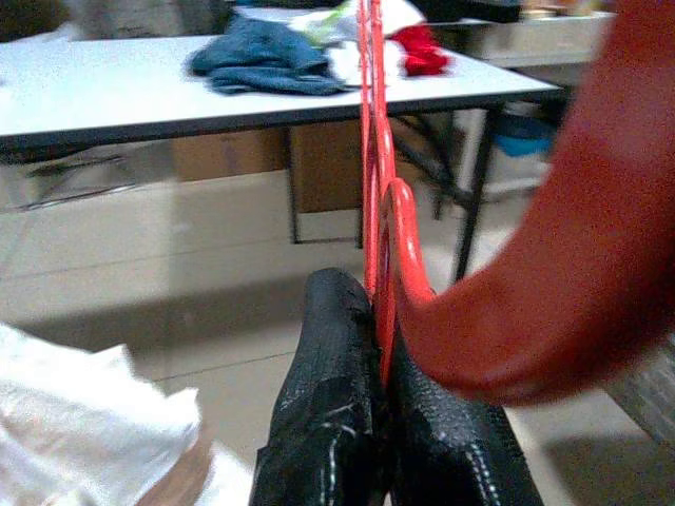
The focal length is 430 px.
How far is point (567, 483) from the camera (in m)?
0.82
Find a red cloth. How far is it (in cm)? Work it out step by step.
Pixel: (425, 60)
Edge pixels: (410, 26), (432, 74)
Size in the image = √((432 − 410)² + (74 − 26)²) = 53 px
Real size ≈ 8.4 cm
Depth = focal length × real size / size in the image = 430 × 8.4 / 53 = 68.2 cm
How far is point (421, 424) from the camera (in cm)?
6.4
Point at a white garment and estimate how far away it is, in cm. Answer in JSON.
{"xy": [90, 432], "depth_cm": 31.5}
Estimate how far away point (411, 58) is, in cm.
67.3
